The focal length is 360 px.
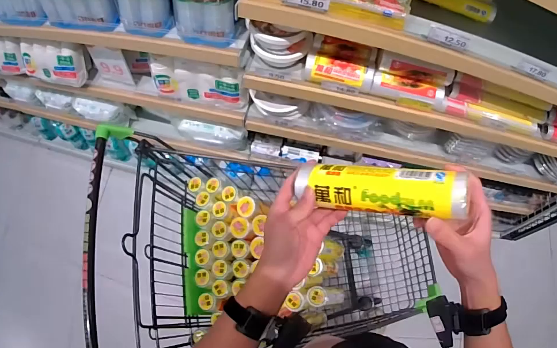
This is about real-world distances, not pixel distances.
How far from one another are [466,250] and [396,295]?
77.4cm

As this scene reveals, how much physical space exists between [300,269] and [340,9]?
0.475 metres

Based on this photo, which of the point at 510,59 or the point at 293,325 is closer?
the point at 293,325

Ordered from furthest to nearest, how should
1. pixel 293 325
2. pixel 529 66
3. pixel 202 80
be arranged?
pixel 202 80, pixel 529 66, pixel 293 325

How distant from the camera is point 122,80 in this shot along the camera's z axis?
1055mm

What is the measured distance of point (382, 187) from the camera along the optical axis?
1.242 feet

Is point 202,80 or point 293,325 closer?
point 293,325

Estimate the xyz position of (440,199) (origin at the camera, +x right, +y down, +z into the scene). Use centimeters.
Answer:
(16.5, 2.8, 34.0)

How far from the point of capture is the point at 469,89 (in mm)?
777

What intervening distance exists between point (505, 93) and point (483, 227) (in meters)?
0.584

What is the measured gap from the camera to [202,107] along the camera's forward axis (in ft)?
3.529

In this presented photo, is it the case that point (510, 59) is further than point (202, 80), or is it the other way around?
point (202, 80)

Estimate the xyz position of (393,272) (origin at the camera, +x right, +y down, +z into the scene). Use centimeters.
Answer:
(35.3, 31.8, 106.4)

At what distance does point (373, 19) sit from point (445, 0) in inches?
7.52

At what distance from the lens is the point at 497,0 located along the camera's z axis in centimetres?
62.0

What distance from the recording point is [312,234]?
0.466m

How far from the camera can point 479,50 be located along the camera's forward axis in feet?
1.947

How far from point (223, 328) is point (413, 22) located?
25.10 inches

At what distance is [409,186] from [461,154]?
0.764m

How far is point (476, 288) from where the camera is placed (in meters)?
0.362

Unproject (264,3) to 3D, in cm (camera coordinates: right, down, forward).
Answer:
(-3.9, -32.6, 63.8)

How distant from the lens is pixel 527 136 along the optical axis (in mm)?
814

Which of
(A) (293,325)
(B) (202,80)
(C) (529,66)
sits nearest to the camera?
(A) (293,325)
